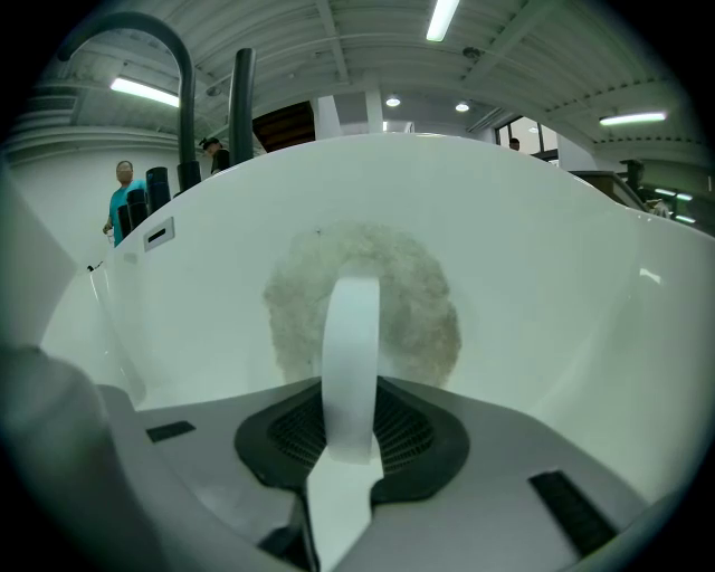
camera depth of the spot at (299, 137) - 258 cm
